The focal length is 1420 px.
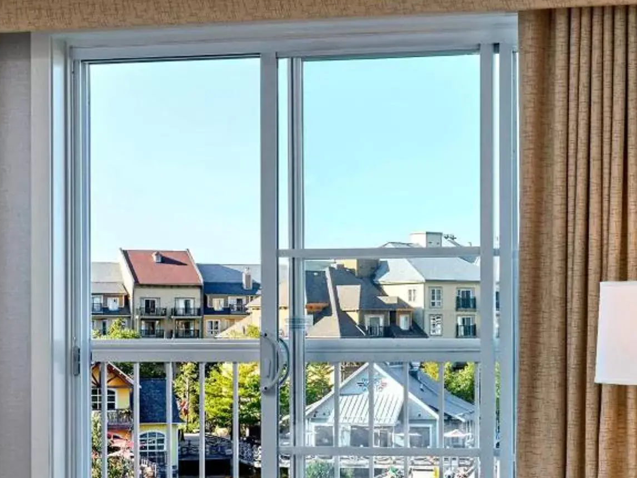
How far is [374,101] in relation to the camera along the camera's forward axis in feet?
14.2

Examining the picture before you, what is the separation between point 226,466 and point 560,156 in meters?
1.41

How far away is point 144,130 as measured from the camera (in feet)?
14.8

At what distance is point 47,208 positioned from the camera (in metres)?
4.38

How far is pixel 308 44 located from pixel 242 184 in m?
0.47

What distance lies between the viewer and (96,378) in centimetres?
449

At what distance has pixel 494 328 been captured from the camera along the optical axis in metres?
4.16

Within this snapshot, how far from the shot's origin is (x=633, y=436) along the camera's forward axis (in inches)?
152

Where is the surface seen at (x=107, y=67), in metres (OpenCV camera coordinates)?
(-0.66, -0.54, 4.55)

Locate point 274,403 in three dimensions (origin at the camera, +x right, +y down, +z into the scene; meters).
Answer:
(-0.13, 0.50, 4.32)

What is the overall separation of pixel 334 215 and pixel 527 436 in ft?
2.97

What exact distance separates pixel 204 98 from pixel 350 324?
847 mm

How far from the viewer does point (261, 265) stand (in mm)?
4365

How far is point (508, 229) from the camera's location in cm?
418

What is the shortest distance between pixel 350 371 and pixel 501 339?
48 centimetres

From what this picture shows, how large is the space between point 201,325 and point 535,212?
3.69ft

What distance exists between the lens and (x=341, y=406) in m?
4.29

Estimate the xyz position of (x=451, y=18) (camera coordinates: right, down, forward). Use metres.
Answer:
(0.39, -0.64, 4.20)
